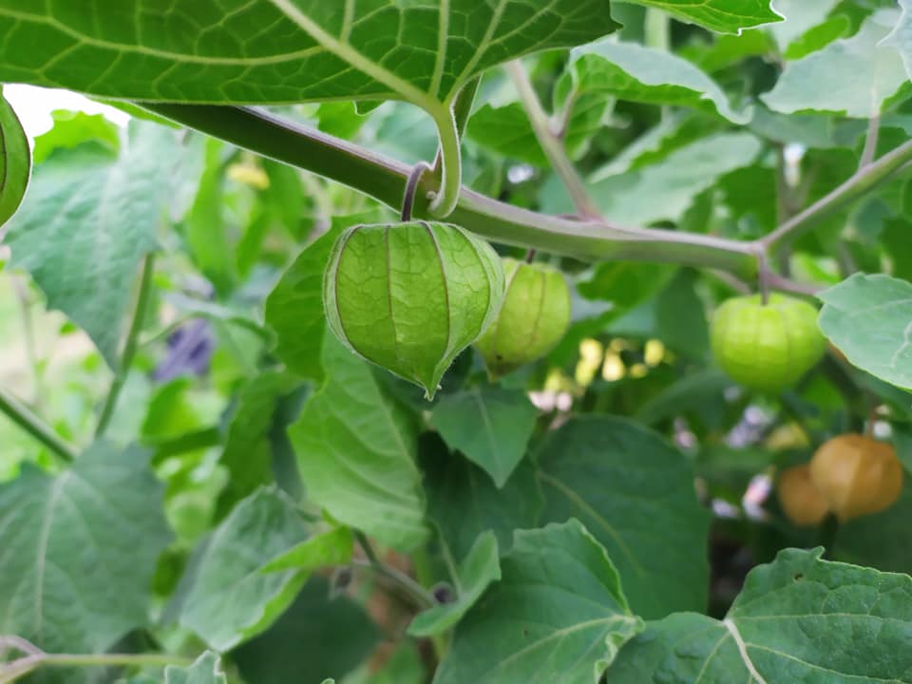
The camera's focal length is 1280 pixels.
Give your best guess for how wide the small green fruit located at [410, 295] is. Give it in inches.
Roughly 1.4 in.
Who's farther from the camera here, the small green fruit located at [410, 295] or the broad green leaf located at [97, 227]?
The broad green leaf.
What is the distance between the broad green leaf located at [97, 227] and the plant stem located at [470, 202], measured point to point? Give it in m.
Roughly 0.126 m.
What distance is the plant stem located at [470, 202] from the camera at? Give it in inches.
Roughly 11.1 in.
